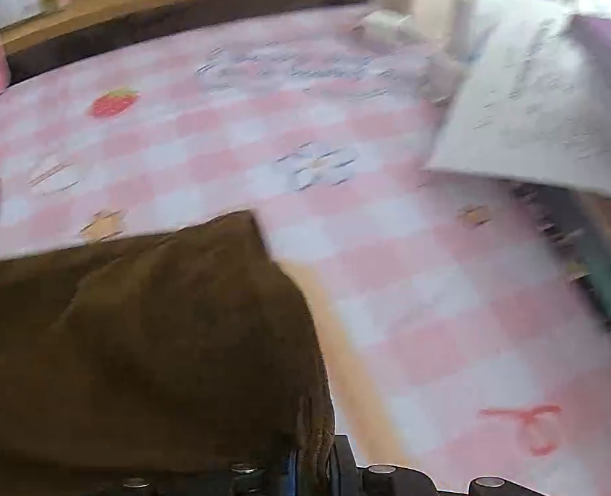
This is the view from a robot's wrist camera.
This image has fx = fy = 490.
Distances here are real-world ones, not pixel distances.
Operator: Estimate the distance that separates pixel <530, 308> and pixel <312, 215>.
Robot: They're about 12.0 cm apart.
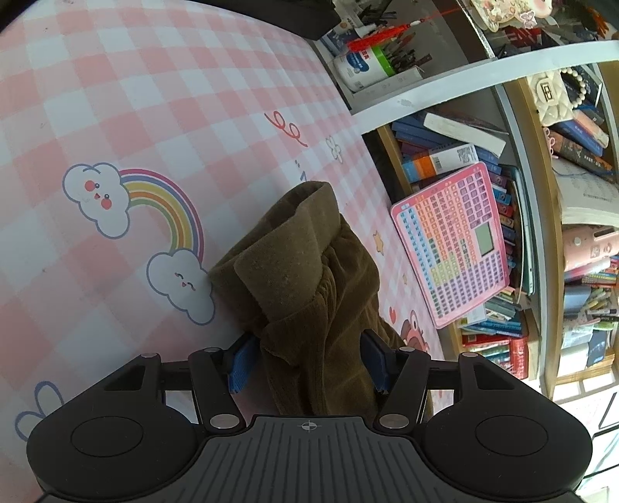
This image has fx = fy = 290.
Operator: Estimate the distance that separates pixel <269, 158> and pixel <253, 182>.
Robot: They're about 3.8 cm apart.
